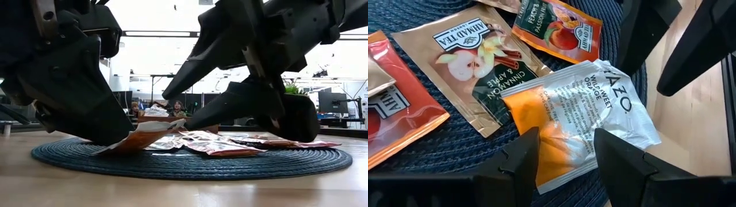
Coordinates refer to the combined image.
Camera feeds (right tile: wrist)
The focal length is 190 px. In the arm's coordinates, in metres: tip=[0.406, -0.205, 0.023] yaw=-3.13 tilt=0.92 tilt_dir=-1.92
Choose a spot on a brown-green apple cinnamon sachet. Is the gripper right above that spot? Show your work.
Brown-green apple cinnamon sachet: pixel (477, 63)
Where the gripper would land: (570, 137)
Gap right in the picture ≈ -0.059 m
Gap up in the picture ≈ 0.042 m
Picture right, in the arm's axes = (cos(yaw), sin(yaw)) = (cos(-3.13), sin(-3.13)) = (-1.000, -0.012)
Picture up, in the arm's axes = (-sin(yaw), cos(yaw)) = (0.012, -1.000)
Move = gap right × picture right + gap up × picture up = -0.059 × (-1.000, -0.012) + 0.042 × (0.012, -1.000) = (0.060, -0.041) m
New position = tip + move = (0.406, -0.205) + (0.060, -0.041) = (0.466, -0.246) m
Length of the move = √(0.060² + (-0.041)²) = 0.073 m
Lined up (within 0.02 m)? 0.073 ≥ 0.02, so no
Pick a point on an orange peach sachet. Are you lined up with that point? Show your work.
Orange peach sachet: pixel (557, 29)
Where the gripper would land: (570, 137)
Gap right in the picture ≈ -0.007 m
Gap up in the picture ≈ 0.091 m
Picture right, in the arm's axes = (cos(yaw), sin(yaw)) = (cos(-3.13), sin(-3.13)) = (-1.000, -0.012)
Picture up, in the arm's axes = (-sin(yaw), cos(yaw)) = (0.012, -1.000)
Move = gap right × picture right + gap up × picture up = -0.007 × (-1.000, -0.012) + 0.091 × (0.012, -1.000) = (0.008, -0.091) m
New position = tip + move = (0.406, -0.205) + (0.008, -0.091) = (0.414, -0.296) m
Length of the move = √(0.008² + (-0.091)²) = 0.091 m
Lined up (within 0.02 m)? 0.091 ≥ 0.02, so no
